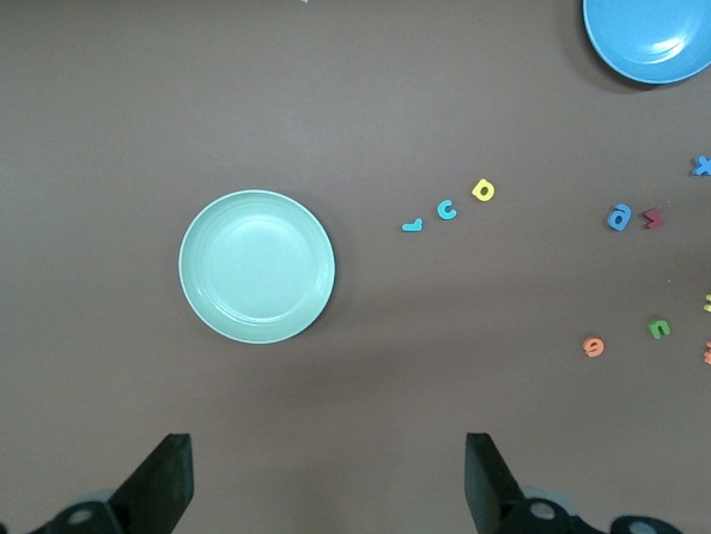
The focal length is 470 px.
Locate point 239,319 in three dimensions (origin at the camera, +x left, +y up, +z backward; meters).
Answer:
(0.153, -0.069, -0.618)

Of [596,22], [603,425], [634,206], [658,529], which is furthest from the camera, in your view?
[603,425]

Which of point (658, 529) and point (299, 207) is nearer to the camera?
point (658, 529)

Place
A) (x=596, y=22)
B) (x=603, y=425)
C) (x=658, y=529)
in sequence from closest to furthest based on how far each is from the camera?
(x=658, y=529), (x=596, y=22), (x=603, y=425)

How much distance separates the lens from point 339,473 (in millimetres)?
656

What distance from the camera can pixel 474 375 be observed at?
0.64m

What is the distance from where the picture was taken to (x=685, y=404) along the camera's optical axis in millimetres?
650

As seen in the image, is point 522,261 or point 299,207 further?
point 522,261

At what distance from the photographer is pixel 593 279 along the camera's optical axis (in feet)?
2.05

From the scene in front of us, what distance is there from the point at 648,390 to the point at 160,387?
2.235 ft

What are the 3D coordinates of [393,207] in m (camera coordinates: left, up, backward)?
(-0.049, 0.077, -0.607)

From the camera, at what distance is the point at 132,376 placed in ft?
2.08

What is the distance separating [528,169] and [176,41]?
475mm

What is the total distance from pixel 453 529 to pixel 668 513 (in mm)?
319

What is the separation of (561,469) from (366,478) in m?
0.28

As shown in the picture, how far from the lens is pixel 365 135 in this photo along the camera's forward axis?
59.4 cm

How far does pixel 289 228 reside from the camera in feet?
1.97

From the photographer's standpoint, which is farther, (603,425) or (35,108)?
(603,425)

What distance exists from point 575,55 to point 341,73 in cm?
29.9

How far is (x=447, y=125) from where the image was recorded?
594mm

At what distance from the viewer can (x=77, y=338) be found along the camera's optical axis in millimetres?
624

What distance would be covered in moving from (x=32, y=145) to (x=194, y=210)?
0.716 feet

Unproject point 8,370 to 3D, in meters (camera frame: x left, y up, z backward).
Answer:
(0.471, -0.141, -0.628)
